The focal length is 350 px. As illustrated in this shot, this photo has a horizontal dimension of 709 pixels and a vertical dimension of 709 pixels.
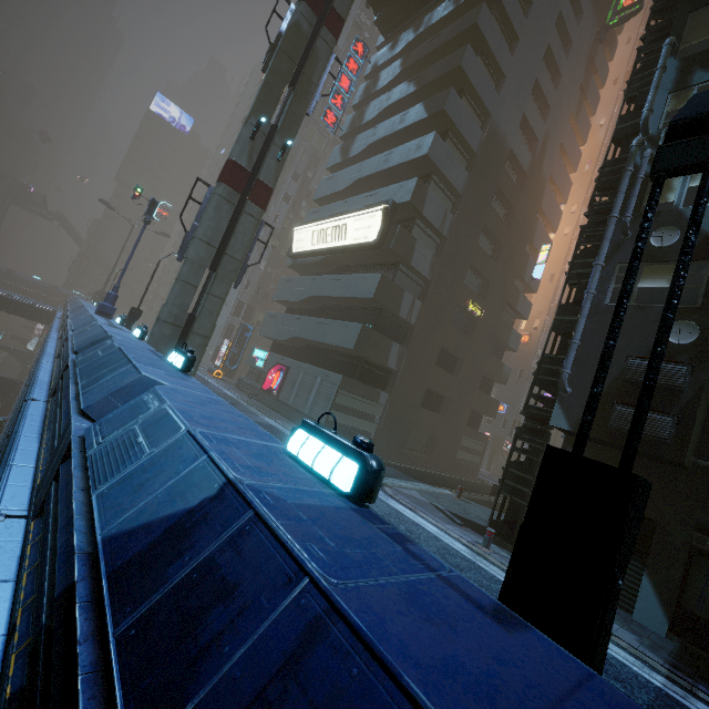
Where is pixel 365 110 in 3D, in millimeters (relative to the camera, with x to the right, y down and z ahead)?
(832, -19315, 28031)

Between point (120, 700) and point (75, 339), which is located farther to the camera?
point (75, 339)

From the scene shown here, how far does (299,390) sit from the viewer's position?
69.4 ft

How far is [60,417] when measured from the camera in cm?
643

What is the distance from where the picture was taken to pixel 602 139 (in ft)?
141

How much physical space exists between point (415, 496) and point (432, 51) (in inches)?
1097

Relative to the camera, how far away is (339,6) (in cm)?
1653

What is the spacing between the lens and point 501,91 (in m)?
23.6

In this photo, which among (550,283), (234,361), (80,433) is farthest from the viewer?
(550,283)

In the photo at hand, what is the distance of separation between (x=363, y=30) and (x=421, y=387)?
51.5m

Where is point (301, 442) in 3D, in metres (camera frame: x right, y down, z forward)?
(-0.55, 0.92, 3.72)

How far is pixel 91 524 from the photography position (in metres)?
2.83

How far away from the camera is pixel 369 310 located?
21.3 m

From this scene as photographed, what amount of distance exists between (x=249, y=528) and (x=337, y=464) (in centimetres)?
123

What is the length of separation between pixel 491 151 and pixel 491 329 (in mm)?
12314

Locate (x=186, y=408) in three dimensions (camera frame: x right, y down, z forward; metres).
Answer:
(-2.02, 0.65, 4.27)

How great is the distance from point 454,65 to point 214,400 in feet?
82.8

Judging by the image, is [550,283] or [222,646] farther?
[550,283]

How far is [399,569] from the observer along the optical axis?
82.4 inches

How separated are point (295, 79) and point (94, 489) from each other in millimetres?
18249

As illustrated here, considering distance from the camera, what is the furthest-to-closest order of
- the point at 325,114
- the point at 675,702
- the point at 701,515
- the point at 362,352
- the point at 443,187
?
the point at 325,114, the point at 443,187, the point at 362,352, the point at 701,515, the point at 675,702

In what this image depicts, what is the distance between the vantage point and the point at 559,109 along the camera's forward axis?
28.7 meters
